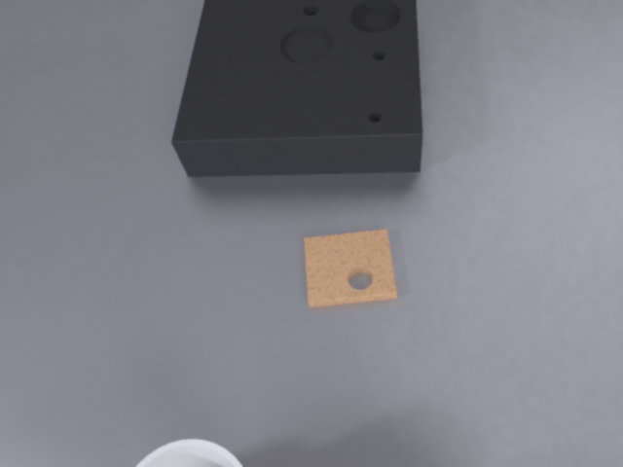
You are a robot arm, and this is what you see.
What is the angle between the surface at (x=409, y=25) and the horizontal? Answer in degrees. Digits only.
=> 0
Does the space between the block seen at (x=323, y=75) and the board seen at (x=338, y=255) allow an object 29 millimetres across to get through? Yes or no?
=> Yes.
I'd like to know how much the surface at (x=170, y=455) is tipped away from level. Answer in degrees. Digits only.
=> 83
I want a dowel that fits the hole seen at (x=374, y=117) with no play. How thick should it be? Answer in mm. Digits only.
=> 11
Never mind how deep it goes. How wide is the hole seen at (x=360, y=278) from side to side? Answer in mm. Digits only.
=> 19
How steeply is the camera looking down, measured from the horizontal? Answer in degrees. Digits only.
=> 58
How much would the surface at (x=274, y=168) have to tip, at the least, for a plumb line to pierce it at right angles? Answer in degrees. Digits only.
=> 90
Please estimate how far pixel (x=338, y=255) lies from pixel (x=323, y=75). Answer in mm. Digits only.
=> 157
